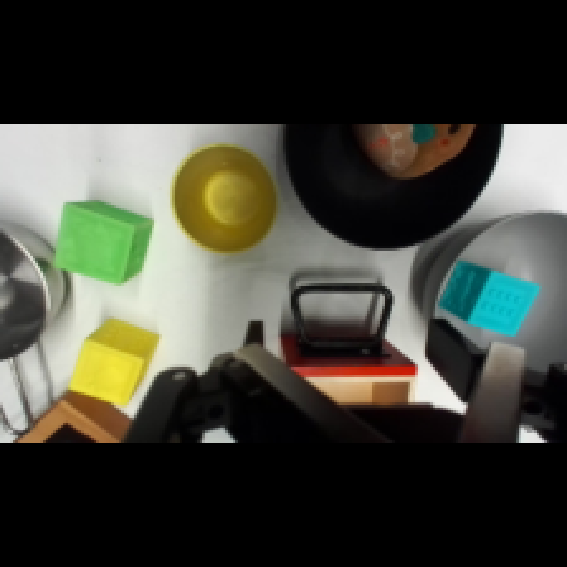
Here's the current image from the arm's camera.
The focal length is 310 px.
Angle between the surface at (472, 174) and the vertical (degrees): 24°
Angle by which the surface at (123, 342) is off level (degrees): 89°
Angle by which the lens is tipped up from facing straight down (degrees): 15°
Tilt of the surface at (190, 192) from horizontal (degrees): 83°
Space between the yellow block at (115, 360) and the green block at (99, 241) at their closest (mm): 55mm
